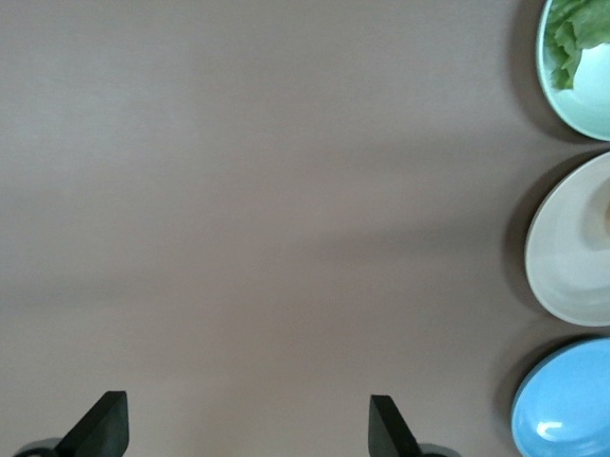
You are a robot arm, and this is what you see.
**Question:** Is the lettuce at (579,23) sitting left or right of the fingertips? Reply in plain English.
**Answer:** For alignment with the lettuce at (579,23), the direction of travel is right.

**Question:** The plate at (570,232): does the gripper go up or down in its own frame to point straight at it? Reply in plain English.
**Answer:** In the end effector's frame, pointing straight at the plate at (570,232) requires the gripper to move up.

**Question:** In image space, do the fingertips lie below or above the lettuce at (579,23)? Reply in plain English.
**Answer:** The fingertips appear below the lettuce at (579,23) in the image.

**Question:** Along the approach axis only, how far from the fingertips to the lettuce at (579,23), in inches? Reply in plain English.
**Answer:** The axial distance from the jaws to the lettuce at (579,23) is 9.0 in.

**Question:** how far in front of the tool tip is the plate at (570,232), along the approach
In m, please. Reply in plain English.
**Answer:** In the pointing direction, the distance still to close between the jaws and the plate at (570,232) is 0.291 m.

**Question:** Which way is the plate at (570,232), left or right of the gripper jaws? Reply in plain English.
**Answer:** To line up with the plate at (570,232), the gripper must shift right.

